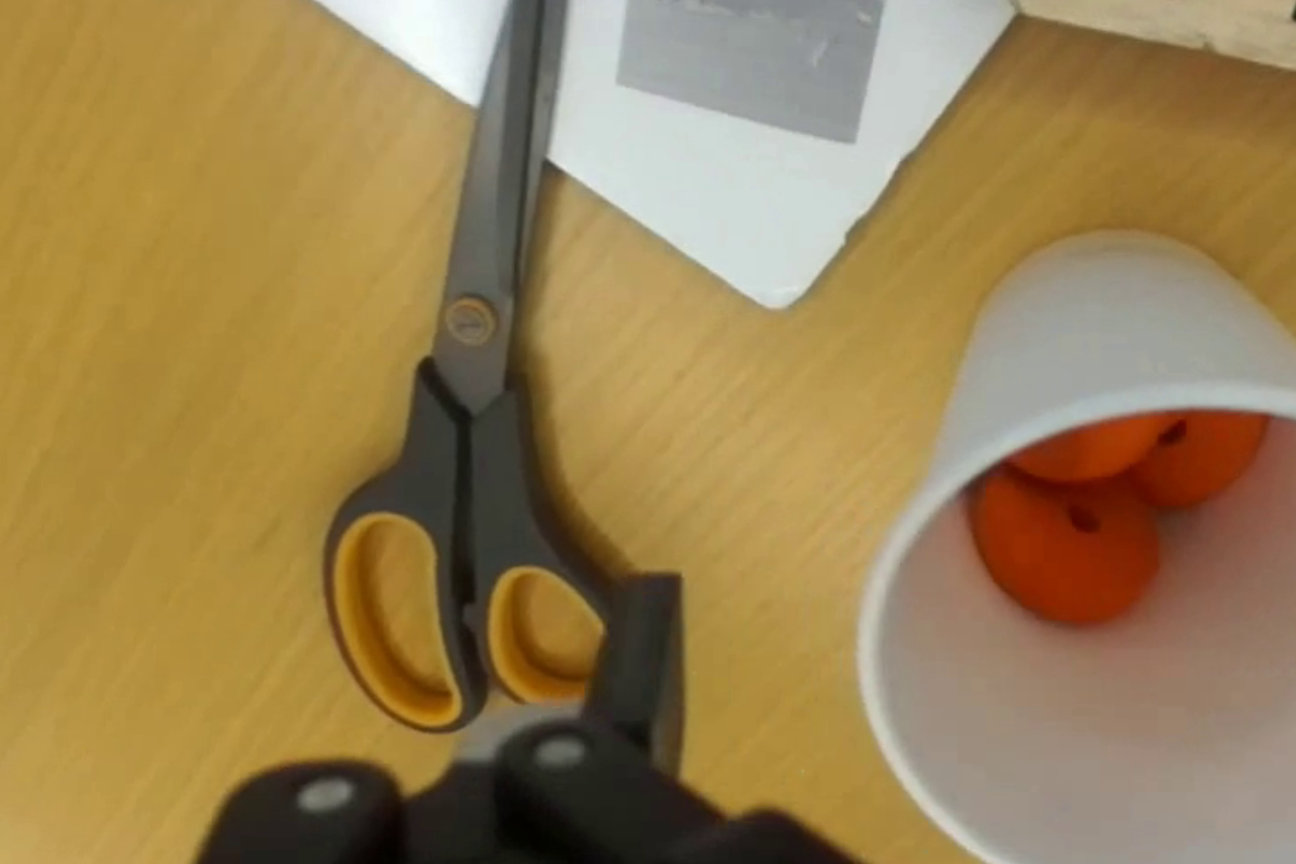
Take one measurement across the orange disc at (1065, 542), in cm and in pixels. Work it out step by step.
Actual span ≈ 2.8 cm
Opposite edges: (1057, 621), (1071, 485)
Span in pixels = sqrt((1071 - 1057)^2 + (621 - 485)^2) = 137 px
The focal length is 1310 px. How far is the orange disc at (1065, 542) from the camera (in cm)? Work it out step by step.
Depth = focal length * actual span / span in pixels = 1310 * 2.8 / 137 = 26.8 cm
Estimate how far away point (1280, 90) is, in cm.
24.5
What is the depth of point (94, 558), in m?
0.337
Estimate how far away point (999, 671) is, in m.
0.225
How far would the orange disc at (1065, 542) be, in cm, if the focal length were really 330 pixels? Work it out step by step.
Depth = focal length * actual span / span in pixels = 330 * 2.8 / 137 = 6.7 cm
